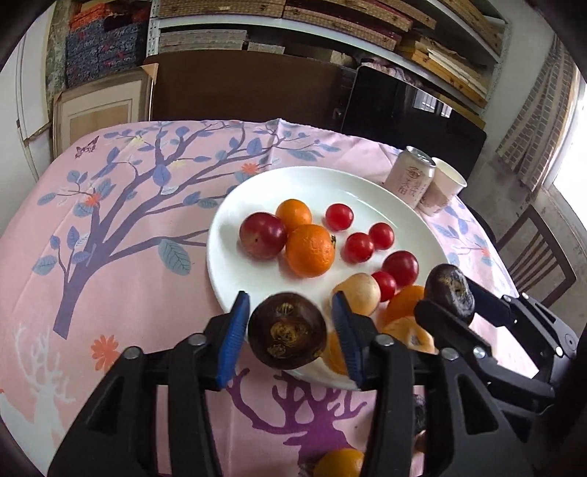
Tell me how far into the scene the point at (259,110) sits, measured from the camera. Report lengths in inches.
Approximately 34.0 inches

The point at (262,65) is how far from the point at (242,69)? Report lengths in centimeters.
Approximately 8.6 centimeters

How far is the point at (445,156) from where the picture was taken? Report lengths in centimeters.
Approximately 99.4 centimeters

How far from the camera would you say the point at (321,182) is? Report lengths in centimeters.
Approximately 27.9 centimeters

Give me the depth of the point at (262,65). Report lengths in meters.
Approximately 0.724 meters

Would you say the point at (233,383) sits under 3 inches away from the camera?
No

